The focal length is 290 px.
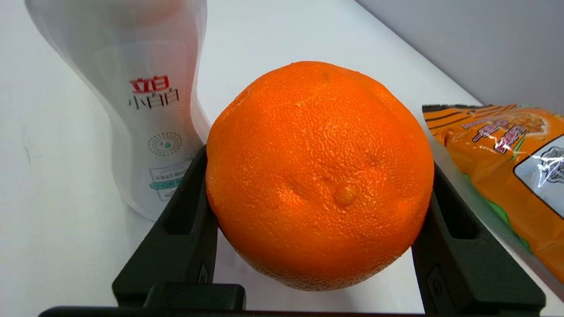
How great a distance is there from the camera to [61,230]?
0.155 metres

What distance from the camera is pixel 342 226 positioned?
73mm

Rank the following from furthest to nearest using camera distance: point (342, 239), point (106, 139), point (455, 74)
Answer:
point (455, 74)
point (106, 139)
point (342, 239)

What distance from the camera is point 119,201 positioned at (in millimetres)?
170

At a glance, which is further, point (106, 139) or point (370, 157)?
point (106, 139)

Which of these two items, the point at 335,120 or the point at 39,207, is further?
the point at 39,207

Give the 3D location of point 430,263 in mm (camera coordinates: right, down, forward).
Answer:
(54, 30, 86)

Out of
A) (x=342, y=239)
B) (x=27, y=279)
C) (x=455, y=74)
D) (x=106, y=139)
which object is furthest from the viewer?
(x=455, y=74)

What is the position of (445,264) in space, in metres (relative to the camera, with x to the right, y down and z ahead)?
(0.053, 0.027, 0.077)

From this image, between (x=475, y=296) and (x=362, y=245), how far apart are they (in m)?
0.028

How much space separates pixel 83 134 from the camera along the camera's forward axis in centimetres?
19.2

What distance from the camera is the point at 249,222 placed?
80 millimetres

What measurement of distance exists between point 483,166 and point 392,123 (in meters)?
0.142

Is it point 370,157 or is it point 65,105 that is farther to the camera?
point 65,105

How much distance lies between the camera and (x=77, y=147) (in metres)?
0.186

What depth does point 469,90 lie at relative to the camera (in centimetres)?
29.0

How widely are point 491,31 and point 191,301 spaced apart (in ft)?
1.140

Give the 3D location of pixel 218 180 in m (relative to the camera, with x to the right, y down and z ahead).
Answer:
(-0.012, 0.004, 0.086)

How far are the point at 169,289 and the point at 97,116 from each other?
7.10 inches

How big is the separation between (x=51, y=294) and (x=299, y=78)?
157mm

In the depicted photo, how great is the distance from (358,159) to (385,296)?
5.04 inches

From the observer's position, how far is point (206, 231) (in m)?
0.089

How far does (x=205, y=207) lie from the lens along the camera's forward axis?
0.092 m
